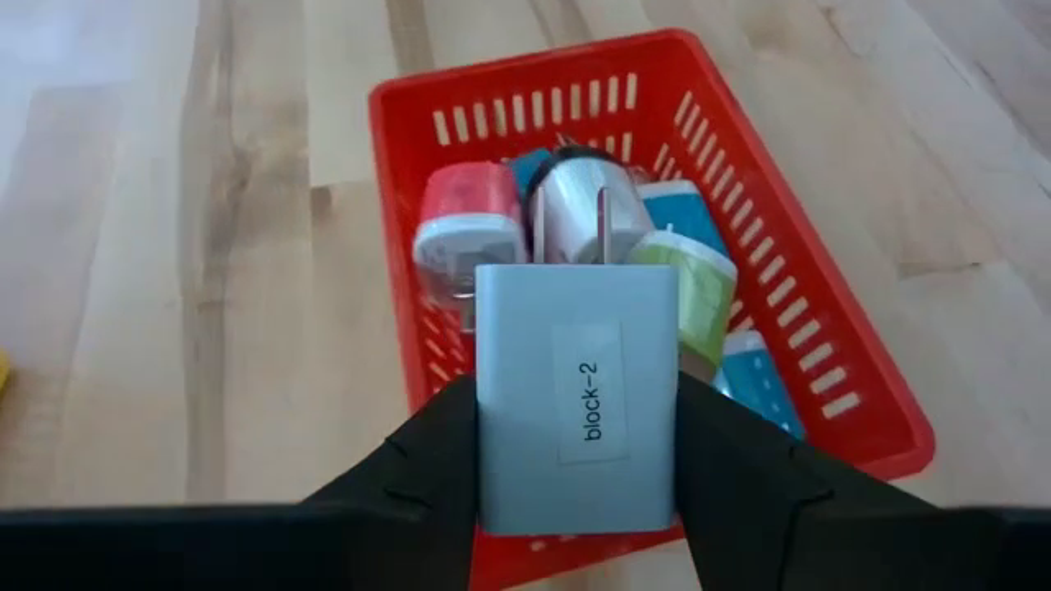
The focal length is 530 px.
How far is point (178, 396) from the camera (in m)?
0.183
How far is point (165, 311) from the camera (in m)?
0.199
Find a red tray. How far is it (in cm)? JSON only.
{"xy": [629, 92], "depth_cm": 18.1}
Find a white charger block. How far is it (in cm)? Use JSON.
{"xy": [578, 320], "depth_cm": 8.7}
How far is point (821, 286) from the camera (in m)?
0.131
